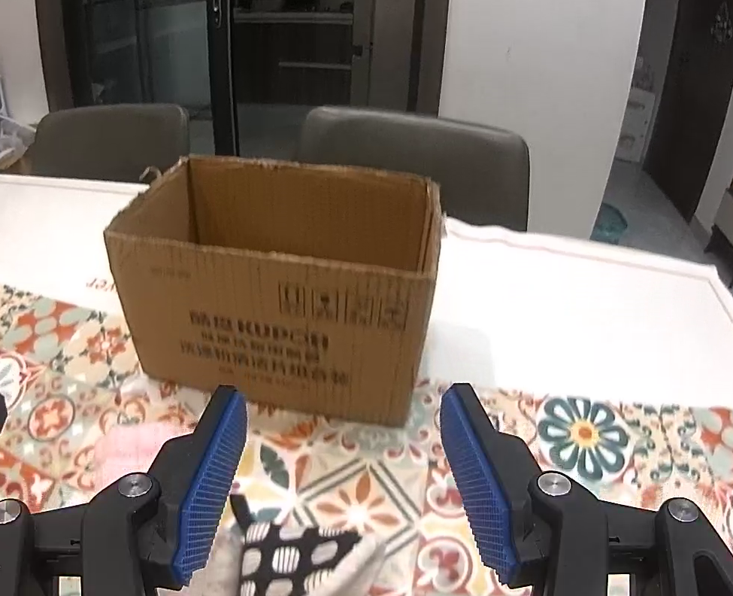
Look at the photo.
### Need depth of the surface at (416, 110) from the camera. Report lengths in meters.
1.34

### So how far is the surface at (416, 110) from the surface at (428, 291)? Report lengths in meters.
1.22

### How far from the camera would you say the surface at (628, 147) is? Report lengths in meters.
3.01

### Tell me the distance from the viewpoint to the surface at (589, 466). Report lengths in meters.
0.33

